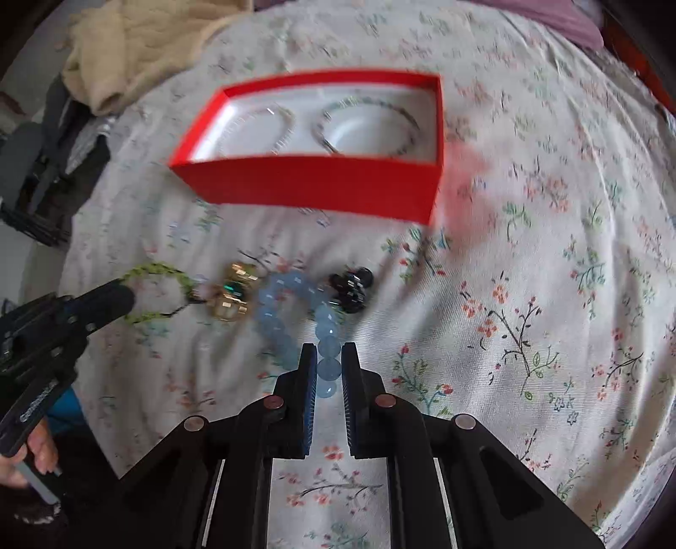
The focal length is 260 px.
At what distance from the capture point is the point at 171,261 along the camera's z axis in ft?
0.649

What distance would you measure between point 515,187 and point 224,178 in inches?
8.36

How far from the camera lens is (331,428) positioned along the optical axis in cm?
14.3

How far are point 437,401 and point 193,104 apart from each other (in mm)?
443

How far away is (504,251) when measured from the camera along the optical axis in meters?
0.139

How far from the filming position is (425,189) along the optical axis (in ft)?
0.414

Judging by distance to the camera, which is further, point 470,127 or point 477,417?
point 470,127

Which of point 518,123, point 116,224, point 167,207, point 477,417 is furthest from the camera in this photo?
point 116,224

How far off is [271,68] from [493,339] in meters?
0.384

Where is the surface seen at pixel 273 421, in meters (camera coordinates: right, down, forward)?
(-0.018, 0.042, 0.072)

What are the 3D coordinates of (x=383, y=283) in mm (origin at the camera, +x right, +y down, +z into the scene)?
(32, -2, 159)

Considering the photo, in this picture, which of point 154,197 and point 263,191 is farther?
point 154,197

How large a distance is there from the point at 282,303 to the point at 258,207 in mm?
81

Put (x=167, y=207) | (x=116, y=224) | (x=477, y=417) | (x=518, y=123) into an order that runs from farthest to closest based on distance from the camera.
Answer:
(x=116, y=224)
(x=167, y=207)
(x=518, y=123)
(x=477, y=417)

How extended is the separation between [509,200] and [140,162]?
1.457ft

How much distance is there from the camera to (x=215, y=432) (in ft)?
0.218

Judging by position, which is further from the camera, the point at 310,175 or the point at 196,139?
the point at 196,139

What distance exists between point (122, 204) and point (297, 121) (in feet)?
0.918

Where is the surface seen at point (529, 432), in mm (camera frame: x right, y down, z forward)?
(123, 91, 107)

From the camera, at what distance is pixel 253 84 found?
16.6 cm

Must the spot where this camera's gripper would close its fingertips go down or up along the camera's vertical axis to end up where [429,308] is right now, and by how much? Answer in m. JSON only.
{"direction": "up", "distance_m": 0.023}

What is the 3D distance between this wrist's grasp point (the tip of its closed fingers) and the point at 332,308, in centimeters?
3.9

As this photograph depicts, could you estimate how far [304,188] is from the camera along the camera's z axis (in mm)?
156

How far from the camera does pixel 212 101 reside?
0.554ft

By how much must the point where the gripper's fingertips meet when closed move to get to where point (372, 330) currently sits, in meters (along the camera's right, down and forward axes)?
(0.024, -0.010, 0.025)

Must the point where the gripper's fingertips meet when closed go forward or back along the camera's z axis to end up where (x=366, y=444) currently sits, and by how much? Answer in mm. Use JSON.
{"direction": "back", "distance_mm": 63}

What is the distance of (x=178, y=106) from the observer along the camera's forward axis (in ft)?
0.944
